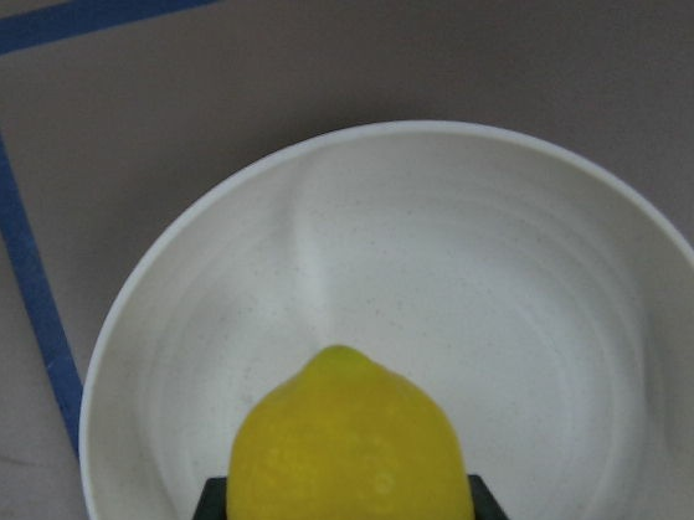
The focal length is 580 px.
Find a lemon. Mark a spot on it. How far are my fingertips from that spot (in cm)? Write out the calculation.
Where the fingertips would meet: pixel (341, 505), depth ≈ 16.0 cm
Lemon: pixel (350, 503), depth ≈ 12.0 cm
Forward = object depth - fingertip depth = 12.0 - 16.0 = -4.0 cm
Right of the fingertips ≈ -0.1 cm
Down from the fingertips ≈ -1.5 cm
Distance = sqrt(forward^2 + right^2 + down^2) = sqrt((-4.0)^2 + (-0.1)^2 + (-1.5)^2) = 4.3 cm
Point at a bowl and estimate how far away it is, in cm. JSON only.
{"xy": [474, 255], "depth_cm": 18.1}
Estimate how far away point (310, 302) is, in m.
0.185
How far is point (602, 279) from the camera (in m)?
0.177
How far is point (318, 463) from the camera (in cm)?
12.4
